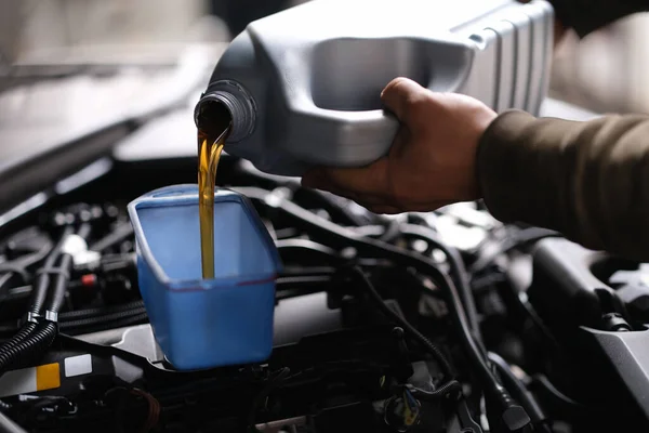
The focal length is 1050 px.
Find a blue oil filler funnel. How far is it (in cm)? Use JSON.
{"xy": [196, 299], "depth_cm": 84.5}
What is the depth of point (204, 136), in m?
0.931
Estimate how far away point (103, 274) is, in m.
1.092
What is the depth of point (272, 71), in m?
0.935
